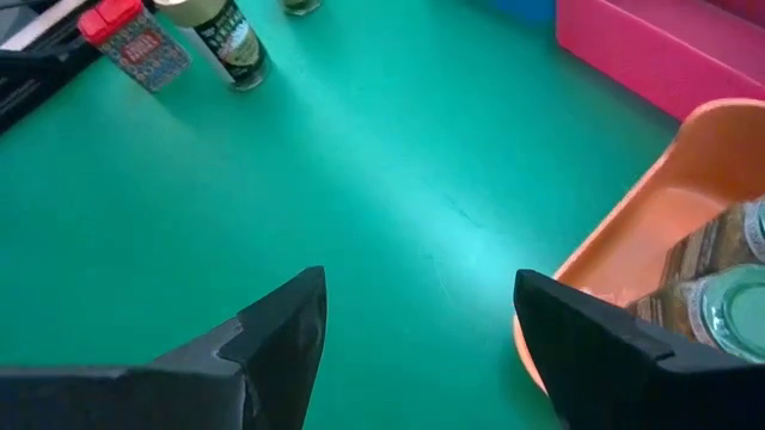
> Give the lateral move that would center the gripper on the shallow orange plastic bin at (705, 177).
Right 21.0 centimetres.
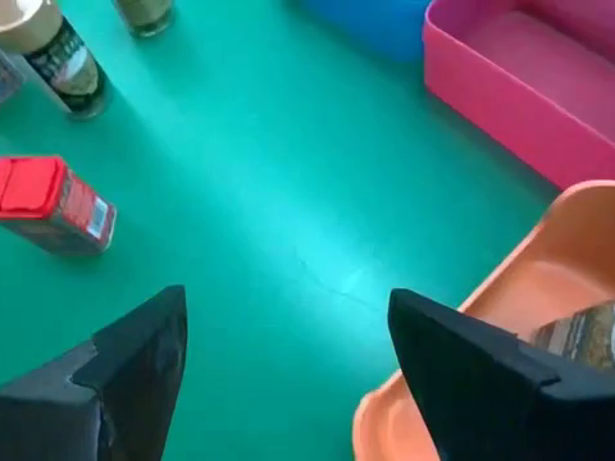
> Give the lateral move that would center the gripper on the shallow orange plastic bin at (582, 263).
Right 20.0 centimetres.
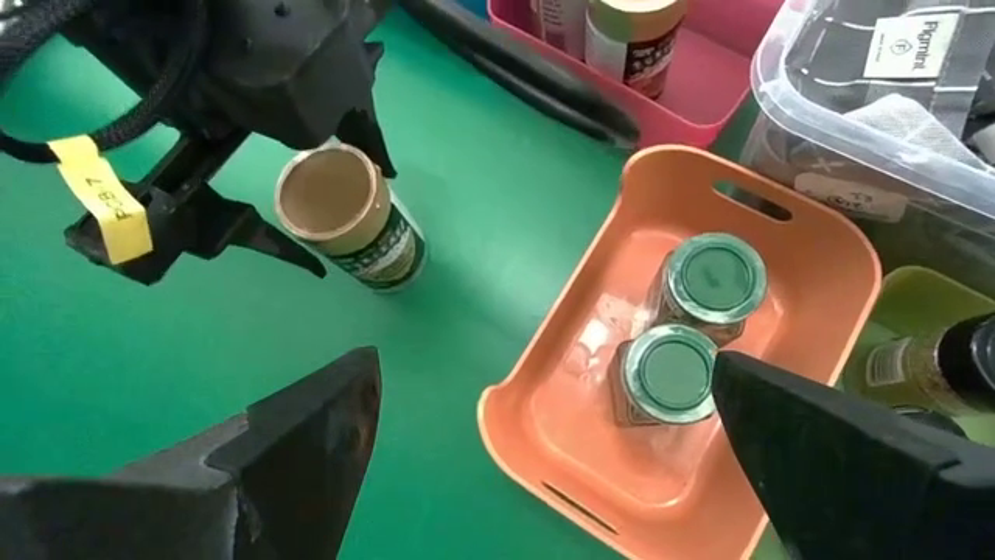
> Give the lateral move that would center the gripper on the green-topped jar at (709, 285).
Right 8.4 centimetres.
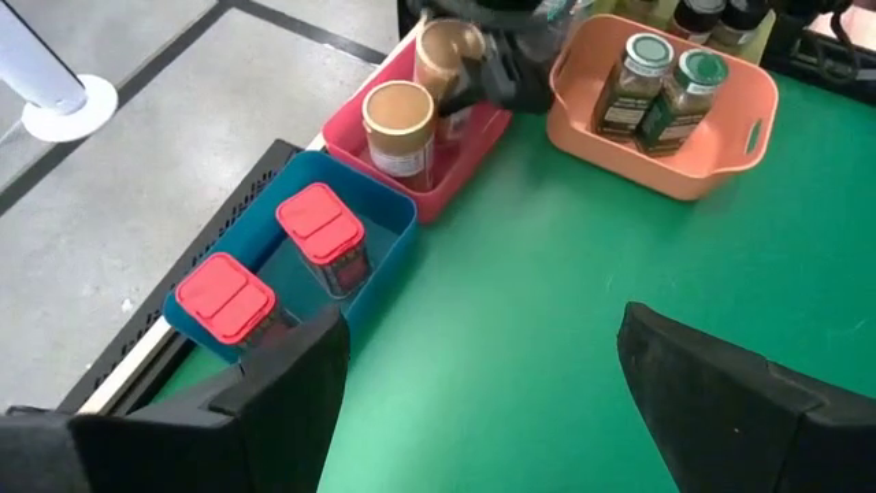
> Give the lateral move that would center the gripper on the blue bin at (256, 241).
Left 18.1 centimetres.
